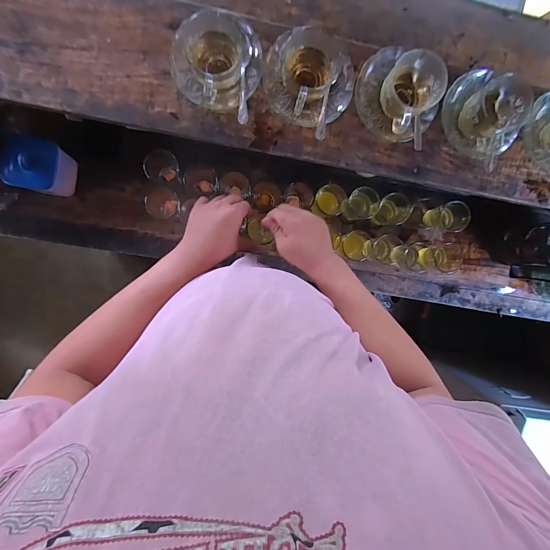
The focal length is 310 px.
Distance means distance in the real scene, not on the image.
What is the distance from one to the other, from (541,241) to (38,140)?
911mm

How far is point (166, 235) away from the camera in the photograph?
0.64m

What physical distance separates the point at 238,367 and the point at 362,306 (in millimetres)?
277

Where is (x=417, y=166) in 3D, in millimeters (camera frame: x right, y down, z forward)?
(241, -183, 529)

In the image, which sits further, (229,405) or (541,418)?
(541,418)

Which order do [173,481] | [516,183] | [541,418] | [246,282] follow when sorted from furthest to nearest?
[541,418], [516,183], [246,282], [173,481]

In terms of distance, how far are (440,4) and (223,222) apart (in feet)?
2.12

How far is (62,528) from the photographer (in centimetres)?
16.6

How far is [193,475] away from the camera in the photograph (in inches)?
7.67

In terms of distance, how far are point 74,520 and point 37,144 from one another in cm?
58.0

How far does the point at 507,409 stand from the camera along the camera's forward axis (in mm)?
808

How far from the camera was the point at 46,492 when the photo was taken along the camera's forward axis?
18.1 centimetres

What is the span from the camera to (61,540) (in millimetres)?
161

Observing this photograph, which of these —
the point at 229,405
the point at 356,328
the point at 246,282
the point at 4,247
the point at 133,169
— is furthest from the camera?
the point at 4,247

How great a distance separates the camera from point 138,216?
2.052 feet

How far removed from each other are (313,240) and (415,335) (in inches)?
41.08

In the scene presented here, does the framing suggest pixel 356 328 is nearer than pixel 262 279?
No

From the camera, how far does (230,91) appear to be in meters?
0.49

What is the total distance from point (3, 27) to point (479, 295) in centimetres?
98.9

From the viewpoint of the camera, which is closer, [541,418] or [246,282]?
[246,282]

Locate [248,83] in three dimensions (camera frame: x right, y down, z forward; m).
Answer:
(-0.043, -0.306, 0.499)

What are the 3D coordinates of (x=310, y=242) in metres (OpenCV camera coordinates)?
(0.058, -0.053, 0.514)

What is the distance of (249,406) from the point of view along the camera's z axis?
0.24 meters
